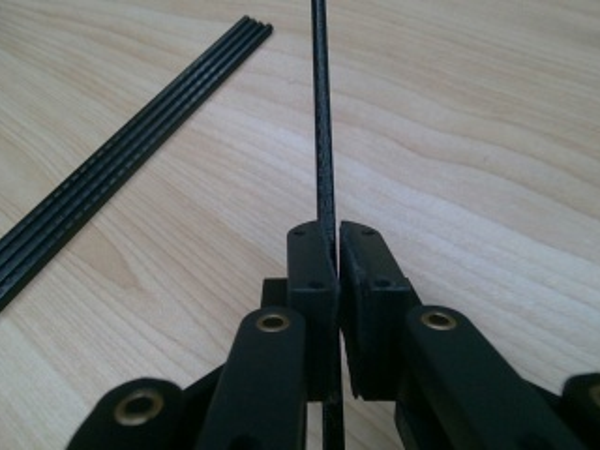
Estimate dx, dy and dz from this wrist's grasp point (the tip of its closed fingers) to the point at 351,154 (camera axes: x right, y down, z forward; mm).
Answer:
(13, -35, 53)

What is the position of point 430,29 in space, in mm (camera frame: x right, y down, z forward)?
(62, -93, 192)

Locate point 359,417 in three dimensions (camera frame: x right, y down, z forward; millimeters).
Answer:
(15, 50, 105)

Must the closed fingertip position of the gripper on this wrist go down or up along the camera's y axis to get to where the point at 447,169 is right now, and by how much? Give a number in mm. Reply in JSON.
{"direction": "up", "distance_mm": 28}

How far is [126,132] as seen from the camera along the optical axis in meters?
0.183

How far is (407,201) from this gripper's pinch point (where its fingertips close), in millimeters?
55

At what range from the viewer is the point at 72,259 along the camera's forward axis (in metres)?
0.160

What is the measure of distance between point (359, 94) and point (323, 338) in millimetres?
132

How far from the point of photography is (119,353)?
0.462ft

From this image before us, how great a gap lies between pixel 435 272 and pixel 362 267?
0.223 ft

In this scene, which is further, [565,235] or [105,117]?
[105,117]

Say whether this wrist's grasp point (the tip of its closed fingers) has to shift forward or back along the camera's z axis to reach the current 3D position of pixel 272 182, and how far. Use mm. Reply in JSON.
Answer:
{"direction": "forward", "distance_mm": 52}

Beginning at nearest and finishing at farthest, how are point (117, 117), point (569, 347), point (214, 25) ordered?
point (569, 347) < point (117, 117) < point (214, 25)

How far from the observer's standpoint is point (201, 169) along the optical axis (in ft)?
0.563

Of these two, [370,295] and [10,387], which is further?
[10,387]

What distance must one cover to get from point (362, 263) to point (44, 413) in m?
0.124

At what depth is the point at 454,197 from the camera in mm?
152

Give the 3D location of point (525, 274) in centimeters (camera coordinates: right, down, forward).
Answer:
(7.5, 1.7, 13.6)

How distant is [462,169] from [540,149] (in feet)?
0.103

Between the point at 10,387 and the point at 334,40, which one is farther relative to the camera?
the point at 334,40

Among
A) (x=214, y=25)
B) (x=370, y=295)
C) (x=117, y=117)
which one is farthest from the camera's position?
(x=214, y=25)

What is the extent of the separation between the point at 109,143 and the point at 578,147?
0.635 ft

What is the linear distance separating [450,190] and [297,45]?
0.341ft

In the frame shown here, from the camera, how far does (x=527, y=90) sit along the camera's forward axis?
17.0 cm

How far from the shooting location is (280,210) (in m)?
0.158

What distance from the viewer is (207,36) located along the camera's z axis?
0.686 feet

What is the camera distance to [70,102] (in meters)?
0.200
